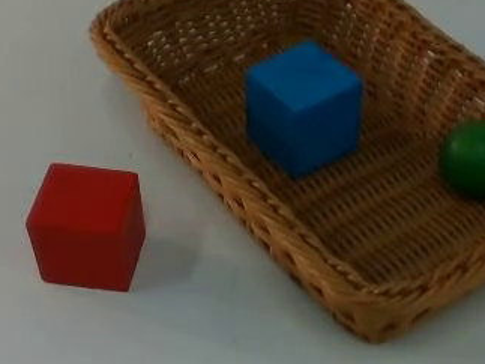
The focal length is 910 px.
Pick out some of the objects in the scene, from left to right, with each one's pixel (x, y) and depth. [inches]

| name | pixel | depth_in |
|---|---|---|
| red cube | [86, 226] | 18.3 |
| blue cube | [304, 106] | 19.9 |

